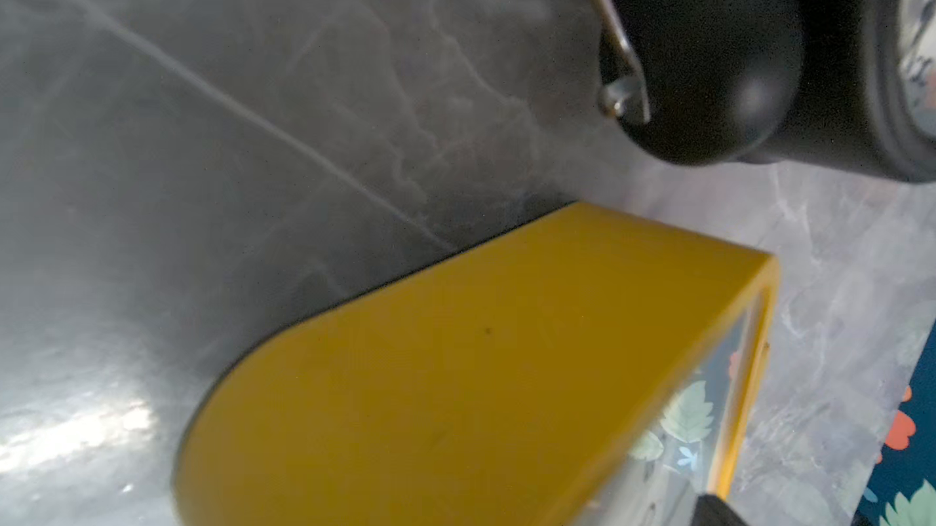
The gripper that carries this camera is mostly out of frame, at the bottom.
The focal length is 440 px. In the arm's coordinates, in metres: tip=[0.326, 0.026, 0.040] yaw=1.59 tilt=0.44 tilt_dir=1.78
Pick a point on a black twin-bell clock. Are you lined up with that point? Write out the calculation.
Black twin-bell clock: pixel (834, 24)
Spot straight below the gripper: (453, 433)
Offset right in the picture ≈ 0.046 m
Offset up in the picture ≈ 0.089 m
Picture right, in the arm's axes = (cos(yaw), sin(yaw)) = (cos(1.59), sin(1.59)) = (-0.019, 1.000)
Picture up, in the arm's axes = (-sin(yaw), cos(yaw)) = (-1.000, -0.019)
Move = offset right · picture right + offset up · picture up = 0.046 · (-0.019, 1.000) + 0.089 · (-1.000, -0.019) = (-0.090, 0.044) m
New position = tip + move = (0.326, 0.026) + (-0.090, 0.044) = (0.236, 0.070) m
Length of the move = √((-0.090)² + 0.044²) = 0.100 m
Lined up (within 0.02 m)? 0.100 ≥ 0.02, so no
